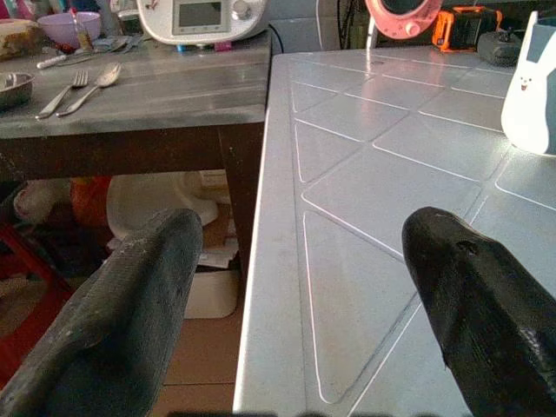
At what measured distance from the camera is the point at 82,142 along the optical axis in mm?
466

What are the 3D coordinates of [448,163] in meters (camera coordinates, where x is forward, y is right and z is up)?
(0.281, 0.134, 0.035)

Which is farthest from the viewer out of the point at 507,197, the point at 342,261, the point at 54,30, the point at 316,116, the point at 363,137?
the point at 54,30

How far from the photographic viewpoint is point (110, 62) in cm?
70.6

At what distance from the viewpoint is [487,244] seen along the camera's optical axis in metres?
0.075

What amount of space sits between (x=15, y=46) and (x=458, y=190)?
3.207ft

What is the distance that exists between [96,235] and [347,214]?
1103 mm

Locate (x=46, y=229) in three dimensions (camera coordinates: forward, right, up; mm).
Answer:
(1099, -735, -71)

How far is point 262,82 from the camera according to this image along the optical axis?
51.8cm

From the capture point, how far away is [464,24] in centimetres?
58.7

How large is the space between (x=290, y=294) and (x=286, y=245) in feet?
0.129

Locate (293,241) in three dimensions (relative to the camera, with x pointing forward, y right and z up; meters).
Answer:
(0.210, 0.007, -0.021)

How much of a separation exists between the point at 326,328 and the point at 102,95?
0.503 meters

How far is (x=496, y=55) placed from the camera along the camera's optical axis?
1.683 ft

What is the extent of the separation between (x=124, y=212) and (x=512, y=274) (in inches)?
41.10

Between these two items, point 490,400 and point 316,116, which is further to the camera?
point 316,116

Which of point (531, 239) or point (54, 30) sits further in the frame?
point (54, 30)

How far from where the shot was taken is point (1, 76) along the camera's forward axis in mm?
544

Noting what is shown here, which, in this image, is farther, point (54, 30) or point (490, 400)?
point (54, 30)

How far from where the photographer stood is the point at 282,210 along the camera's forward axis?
0.784 ft

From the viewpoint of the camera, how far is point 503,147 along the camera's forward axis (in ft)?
0.989

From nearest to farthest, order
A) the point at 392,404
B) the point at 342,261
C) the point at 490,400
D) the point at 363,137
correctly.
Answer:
the point at 490,400, the point at 392,404, the point at 342,261, the point at 363,137

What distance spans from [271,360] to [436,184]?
17.9 centimetres
